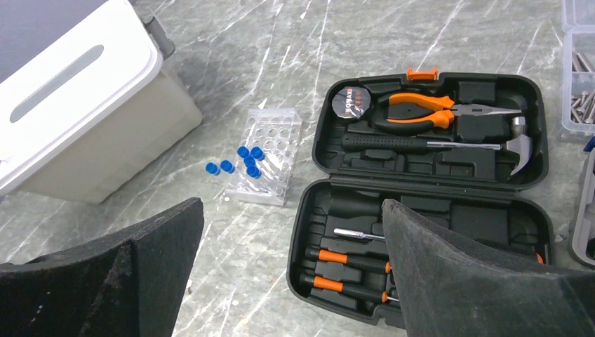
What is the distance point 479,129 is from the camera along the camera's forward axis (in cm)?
34.8

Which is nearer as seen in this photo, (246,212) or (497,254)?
(497,254)

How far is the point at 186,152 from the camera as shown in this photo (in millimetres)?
510

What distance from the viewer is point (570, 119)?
31.1 centimetres

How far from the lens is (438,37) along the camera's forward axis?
44.4 centimetres

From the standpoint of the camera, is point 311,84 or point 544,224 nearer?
point 544,224

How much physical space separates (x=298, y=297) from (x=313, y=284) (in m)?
0.02

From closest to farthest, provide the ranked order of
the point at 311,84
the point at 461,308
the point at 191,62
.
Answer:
the point at 461,308 < the point at 311,84 < the point at 191,62

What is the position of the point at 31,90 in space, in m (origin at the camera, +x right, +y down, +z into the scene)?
(-0.401, -0.113, 0.445)

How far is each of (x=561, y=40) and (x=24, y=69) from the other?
2.544ft

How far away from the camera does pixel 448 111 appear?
36.9cm

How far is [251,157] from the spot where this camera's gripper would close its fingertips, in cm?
21.5

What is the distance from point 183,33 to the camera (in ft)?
2.14

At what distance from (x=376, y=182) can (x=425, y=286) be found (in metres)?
0.27

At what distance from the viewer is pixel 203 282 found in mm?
407

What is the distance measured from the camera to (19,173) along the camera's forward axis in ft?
1.25

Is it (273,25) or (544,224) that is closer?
(544,224)

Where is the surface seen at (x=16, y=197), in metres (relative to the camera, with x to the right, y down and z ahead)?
(-0.578, 0.062, 0.608)

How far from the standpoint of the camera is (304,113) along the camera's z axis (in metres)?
0.47

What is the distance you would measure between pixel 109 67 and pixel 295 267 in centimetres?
36.3

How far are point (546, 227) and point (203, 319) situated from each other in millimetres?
397

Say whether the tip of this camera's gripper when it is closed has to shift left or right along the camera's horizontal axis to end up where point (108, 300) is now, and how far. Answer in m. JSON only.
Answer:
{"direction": "left", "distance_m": 0.044}

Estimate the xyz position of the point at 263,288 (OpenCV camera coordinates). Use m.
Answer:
(-0.049, 0.152, 0.379)

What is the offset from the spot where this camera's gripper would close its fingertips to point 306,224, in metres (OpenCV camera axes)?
(0.010, 0.051, 0.224)

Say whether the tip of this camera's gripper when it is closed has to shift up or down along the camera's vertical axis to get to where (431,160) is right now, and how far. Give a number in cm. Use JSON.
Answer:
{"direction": "up", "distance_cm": 2.7}

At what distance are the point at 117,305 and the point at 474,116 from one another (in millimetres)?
384

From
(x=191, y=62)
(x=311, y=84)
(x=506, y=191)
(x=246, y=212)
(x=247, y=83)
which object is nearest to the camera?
(x=506, y=191)
